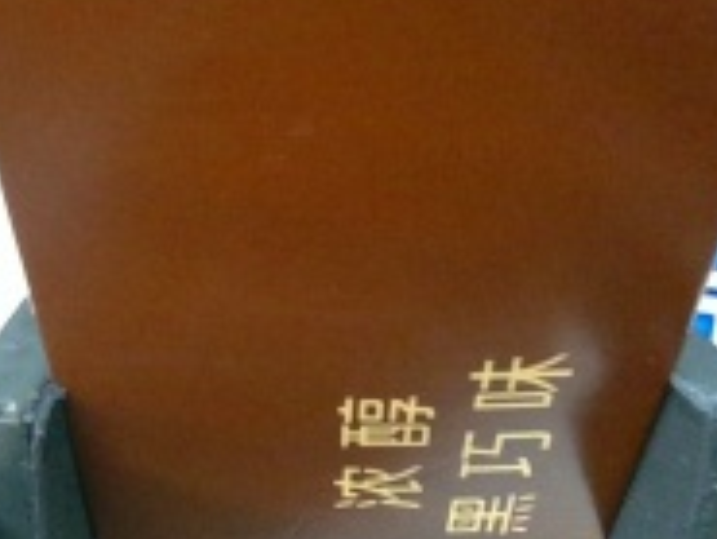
From the lens, the spot at (137, 250) is about 6.1 centimetres away.
The depth of the spot at (354, 230) is 6.1 centimetres.
As the crow flies, the spot at (110, 432) to the spot at (354, 230) is 3.0 centimetres.
The distance of the spot at (137, 250) from the spot at (79, 36) is about 1.6 centimetres.
The spot at (529, 238) lies at roughly 6.3 centimetres from the camera.
The spot at (486, 288) lies at roughly 6.6 centimetres from the camera.
The camera is separated from the spot at (110, 432) by 7.2 centimetres.
The camera sees the spot at (79, 36) at a depth of 5.1 centimetres.
